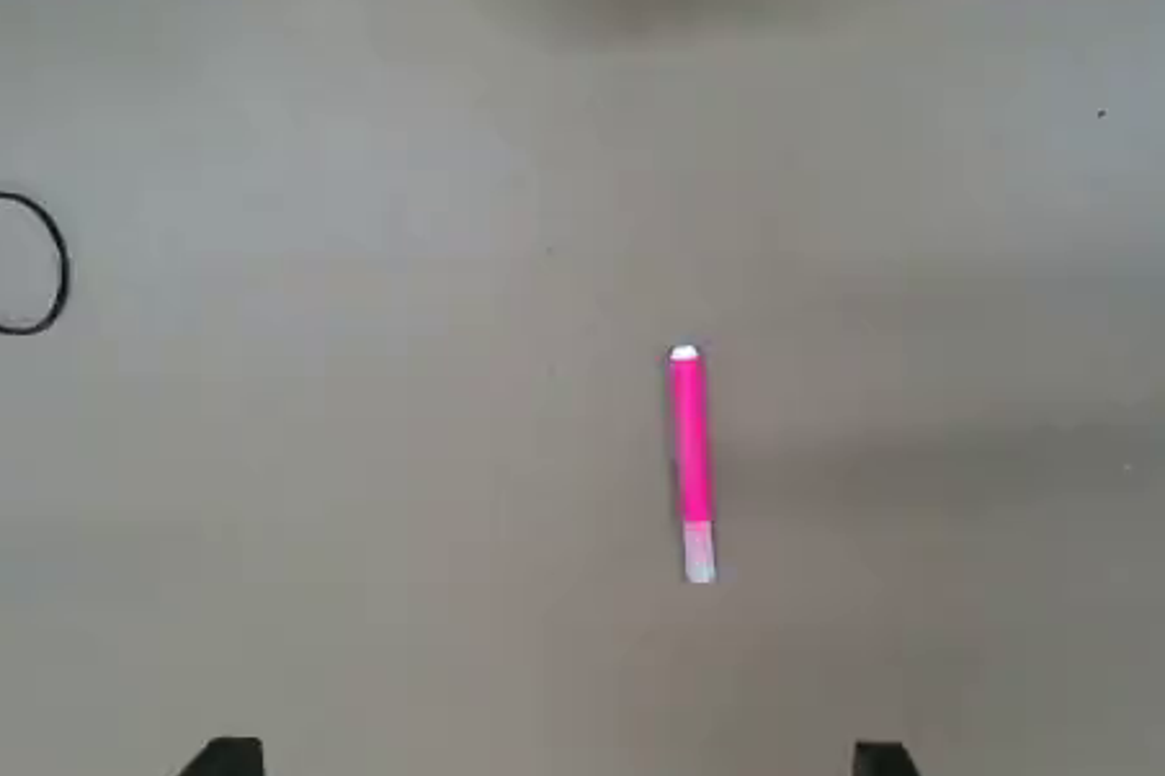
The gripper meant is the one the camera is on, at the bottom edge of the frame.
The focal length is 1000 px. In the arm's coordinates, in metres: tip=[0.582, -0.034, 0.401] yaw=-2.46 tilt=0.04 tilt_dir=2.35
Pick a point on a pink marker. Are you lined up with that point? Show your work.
Pink marker: at (684, 359)
Going straight down, the gripper lands at: (613, 403)
Error right in the picture ≈ 0.039 m
Error up in the picture ≈ 0.025 m
Picture right, in the arm's axes = (cos(yaw), sin(yaw)) = (cos(-2.46), sin(-2.46)) = (-0.777, -0.630)
Picture up, in the arm's axes = (-sin(yaw), cos(yaw)) = (0.630, -0.777)
Move = error right · picture right + error up · picture up = 0.039 · (-0.777, -0.630) + 0.025 · (0.630, -0.777) = (-0.015, -0.044) m
Target = tip + move = (0.582, -0.034) + (-0.015, -0.044) = (0.567, -0.078) m
Distance to move = √((-0.015)² + (-0.044)²) = 0.046 m
Lined up (within 0.02 m)? 0.046 ≥ 0.02, so no
